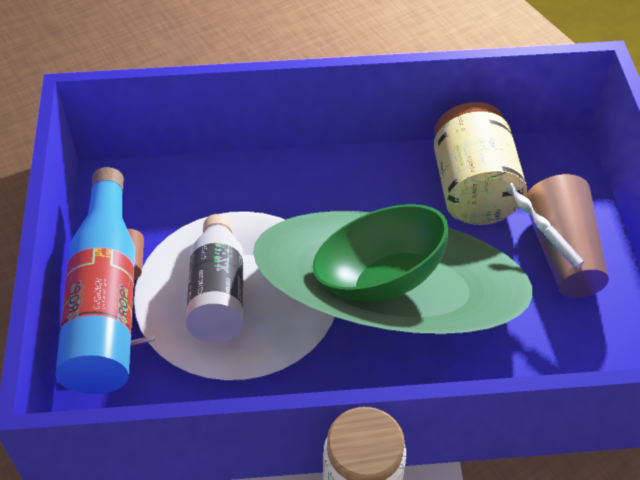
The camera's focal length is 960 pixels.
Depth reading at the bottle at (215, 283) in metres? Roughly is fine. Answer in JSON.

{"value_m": 0.87}

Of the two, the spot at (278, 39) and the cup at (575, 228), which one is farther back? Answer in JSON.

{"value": "spot at (278, 39)"}

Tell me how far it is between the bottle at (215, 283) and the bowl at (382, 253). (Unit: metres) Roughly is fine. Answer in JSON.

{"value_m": 0.16}

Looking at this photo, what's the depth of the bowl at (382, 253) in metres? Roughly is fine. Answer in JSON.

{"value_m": 0.90}

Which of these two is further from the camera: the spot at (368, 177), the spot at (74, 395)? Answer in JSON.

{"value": "spot at (368, 177)"}

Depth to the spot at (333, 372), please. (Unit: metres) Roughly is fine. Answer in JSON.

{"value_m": 0.90}

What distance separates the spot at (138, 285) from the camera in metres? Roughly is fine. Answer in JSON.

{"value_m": 0.93}

